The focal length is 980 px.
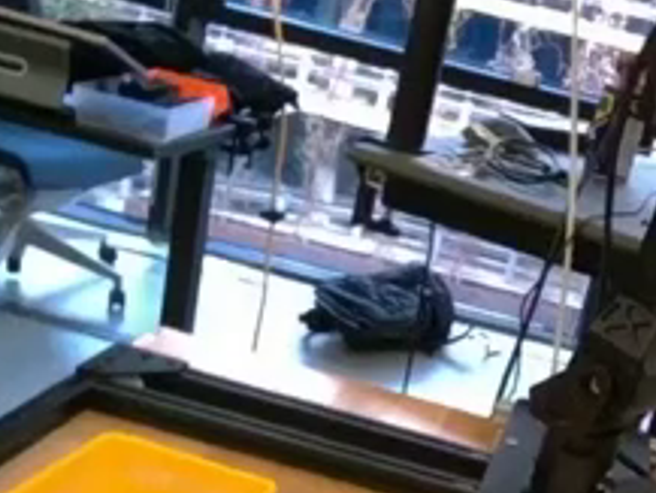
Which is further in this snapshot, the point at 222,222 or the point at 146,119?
the point at 222,222

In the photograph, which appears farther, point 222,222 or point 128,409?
point 222,222

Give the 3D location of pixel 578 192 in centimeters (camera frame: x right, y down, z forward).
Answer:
(29.5, -6.6, 113.6)

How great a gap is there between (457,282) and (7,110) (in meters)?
1.69

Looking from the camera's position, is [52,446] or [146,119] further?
[146,119]

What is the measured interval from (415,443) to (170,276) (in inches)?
71.51

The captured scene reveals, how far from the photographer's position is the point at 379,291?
10.836ft

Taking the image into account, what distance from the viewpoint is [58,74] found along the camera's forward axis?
211.6 centimetres

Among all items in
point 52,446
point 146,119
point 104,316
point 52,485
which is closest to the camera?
point 52,485

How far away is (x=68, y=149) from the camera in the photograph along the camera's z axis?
316.9 centimetres

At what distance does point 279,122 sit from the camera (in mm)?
2601

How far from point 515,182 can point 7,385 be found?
1940 mm

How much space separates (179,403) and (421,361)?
2449mm

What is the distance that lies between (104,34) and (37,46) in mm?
179

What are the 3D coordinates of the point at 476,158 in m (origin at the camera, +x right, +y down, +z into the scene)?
(0.190, -0.111, 1.254)

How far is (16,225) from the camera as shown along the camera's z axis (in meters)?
3.30

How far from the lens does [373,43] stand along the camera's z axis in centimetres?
356.7

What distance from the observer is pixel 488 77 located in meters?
3.39

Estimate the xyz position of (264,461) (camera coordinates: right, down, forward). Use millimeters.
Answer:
(-45, 163, 762)

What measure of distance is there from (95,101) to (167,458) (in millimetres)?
1572

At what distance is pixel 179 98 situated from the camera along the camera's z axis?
2.24 m

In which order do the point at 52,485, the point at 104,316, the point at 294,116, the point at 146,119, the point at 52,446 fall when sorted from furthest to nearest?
the point at 294,116, the point at 104,316, the point at 146,119, the point at 52,446, the point at 52,485

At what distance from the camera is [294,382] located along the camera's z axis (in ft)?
2.83
